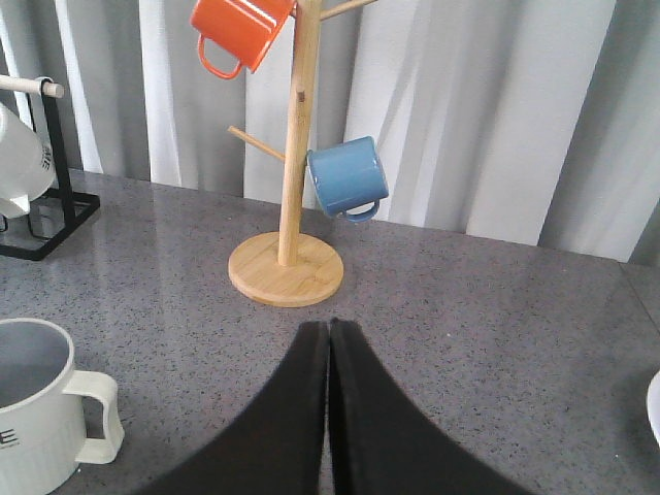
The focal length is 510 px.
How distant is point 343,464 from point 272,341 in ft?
1.45

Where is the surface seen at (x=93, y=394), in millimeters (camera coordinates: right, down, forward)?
(-147, 100, 324)

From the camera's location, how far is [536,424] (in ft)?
1.46

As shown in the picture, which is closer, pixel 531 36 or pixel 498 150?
pixel 531 36

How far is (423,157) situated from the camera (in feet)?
2.16

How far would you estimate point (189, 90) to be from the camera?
0.66 meters

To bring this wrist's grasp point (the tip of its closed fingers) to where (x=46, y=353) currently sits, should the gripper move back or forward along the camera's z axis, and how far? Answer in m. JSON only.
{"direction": "forward", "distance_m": 0.243}

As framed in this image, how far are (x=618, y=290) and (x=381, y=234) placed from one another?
296 mm

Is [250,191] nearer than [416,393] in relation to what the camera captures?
No

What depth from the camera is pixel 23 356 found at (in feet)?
1.19

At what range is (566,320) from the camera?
0.57 meters

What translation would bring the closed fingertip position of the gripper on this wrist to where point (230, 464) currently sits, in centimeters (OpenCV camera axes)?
(-1.5, -0.4, -5.3)

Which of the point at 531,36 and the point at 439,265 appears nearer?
the point at 531,36

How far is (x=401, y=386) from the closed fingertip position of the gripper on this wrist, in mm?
368

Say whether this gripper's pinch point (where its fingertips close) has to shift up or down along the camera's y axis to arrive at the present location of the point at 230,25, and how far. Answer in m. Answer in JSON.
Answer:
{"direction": "up", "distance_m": 0.204}

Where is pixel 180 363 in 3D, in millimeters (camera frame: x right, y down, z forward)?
(-130, 115, 458)

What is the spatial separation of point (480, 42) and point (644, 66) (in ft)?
0.58

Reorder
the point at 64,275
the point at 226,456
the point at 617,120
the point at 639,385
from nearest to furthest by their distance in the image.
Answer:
the point at 226,456
the point at 639,385
the point at 64,275
the point at 617,120

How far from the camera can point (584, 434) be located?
1.441 ft

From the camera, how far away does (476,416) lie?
1.455ft

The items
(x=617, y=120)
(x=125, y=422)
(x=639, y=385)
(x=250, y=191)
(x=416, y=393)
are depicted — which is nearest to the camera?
(x=125, y=422)

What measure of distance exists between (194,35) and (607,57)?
1.570 feet

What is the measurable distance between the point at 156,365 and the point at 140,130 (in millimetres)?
392

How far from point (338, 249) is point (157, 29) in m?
0.34

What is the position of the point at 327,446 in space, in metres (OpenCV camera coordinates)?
(0.000, 0.037, 0.090)

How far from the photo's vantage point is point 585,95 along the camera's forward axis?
1.883 ft

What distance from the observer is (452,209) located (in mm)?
704
